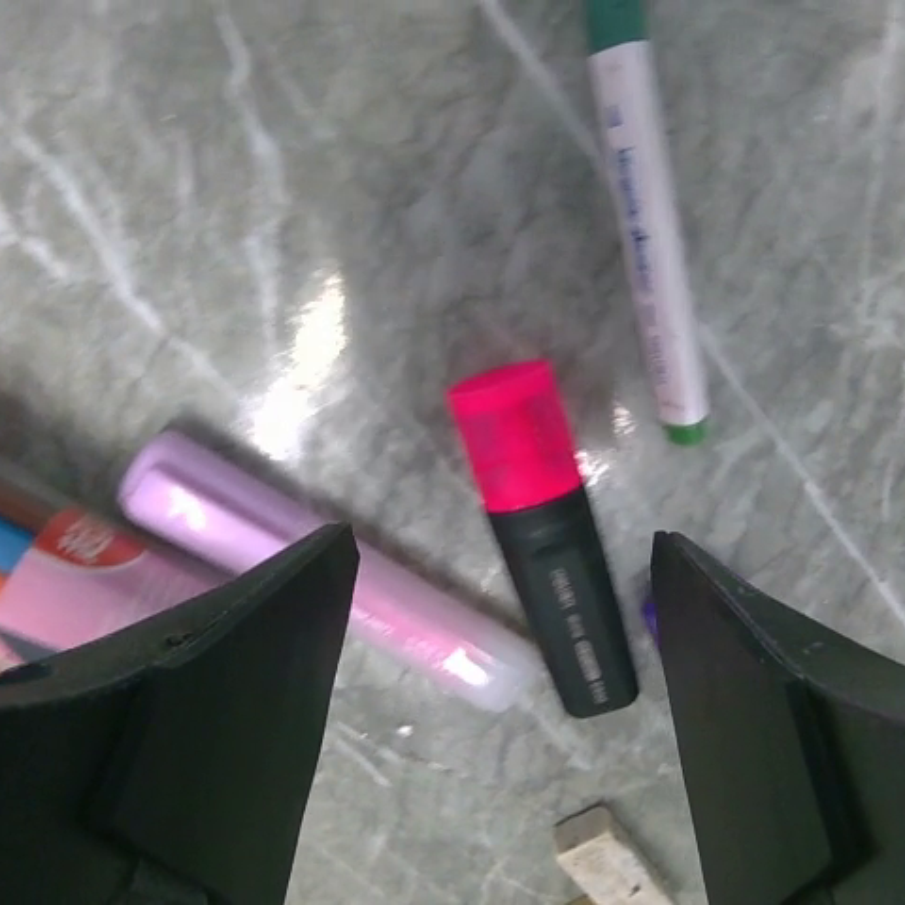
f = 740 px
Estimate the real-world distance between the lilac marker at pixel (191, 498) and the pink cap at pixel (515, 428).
approximately 7.9cm
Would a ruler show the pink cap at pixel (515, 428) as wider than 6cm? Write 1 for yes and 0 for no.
0
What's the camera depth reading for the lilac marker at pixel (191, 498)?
approximately 17.5cm
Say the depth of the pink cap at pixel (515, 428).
approximately 17.6cm
